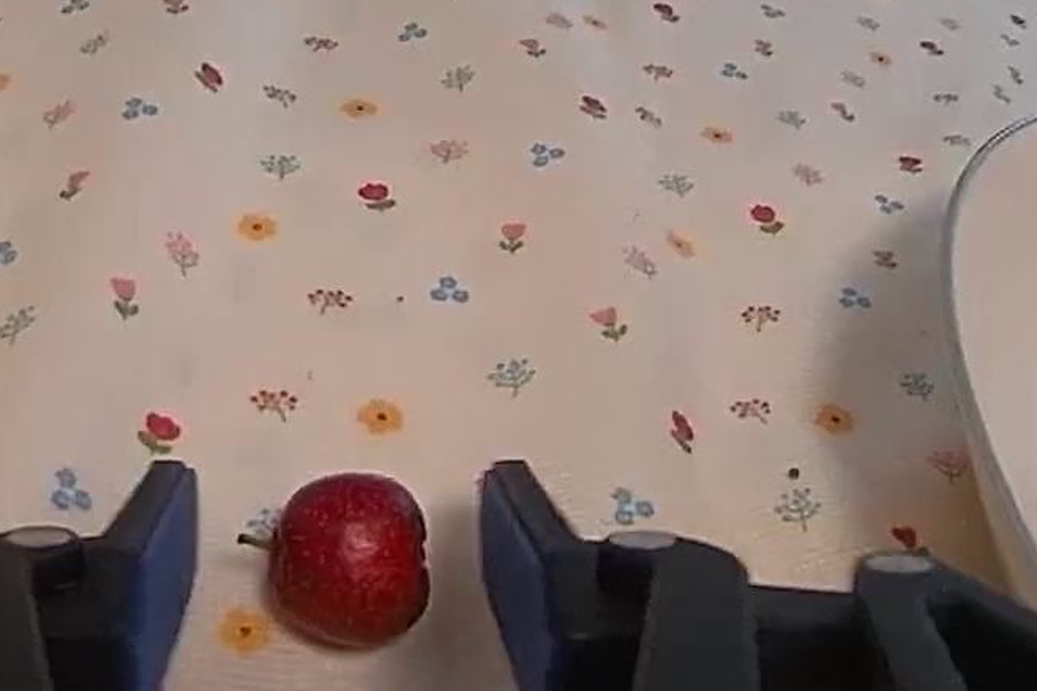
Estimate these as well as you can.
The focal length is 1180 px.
**Question:** In the picture, would the small red fruit located at (351, 562) be moved right or left to get to the flowered cloth located at (43, 136)?
**Answer:** left

**Question:** Against the small red fruit located at (351, 562), is the flowered cloth located at (43, 136) down or up in the picture?
**Answer:** up

**Question:** So the gripper opens to 1.1 cm. Is the small red fruit located at (351, 562) too wide for it? Reply YES or NO.
**Answer:** YES.

**Question:** The small red fruit located at (351, 562) is the target. Does the flowered cloth located at (43, 136) need to go farther from the camera or closer to it to reach it? Answer with one word.
**Answer:** closer

